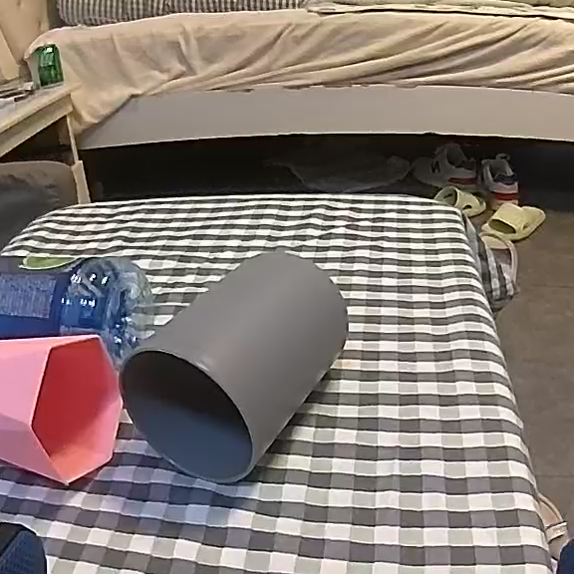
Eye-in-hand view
If this photo were mirrored by mistake, on which side of the grey cup at (241, 368) would the pink faceted cup at (27, 403) appear, left or right?
Right.
With x counting up from the image's left edge, would assigning the grey cup at (241, 368)'s x to the pink faceted cup at (27, 403) by mistake give an x that is too large or too small?
Too large.
